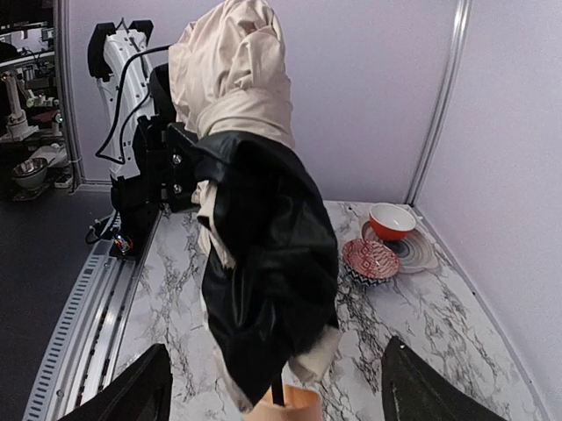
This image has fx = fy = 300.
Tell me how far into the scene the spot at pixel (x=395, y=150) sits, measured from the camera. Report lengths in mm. 851 mm.
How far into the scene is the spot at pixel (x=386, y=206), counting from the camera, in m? 0.727 m.
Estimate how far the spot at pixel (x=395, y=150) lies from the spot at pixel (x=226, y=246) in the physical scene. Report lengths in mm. 851 mm.
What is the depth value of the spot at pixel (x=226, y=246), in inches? 4.5 in.
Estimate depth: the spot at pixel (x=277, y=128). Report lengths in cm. 13.8 cm.
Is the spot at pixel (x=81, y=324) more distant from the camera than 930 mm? No.
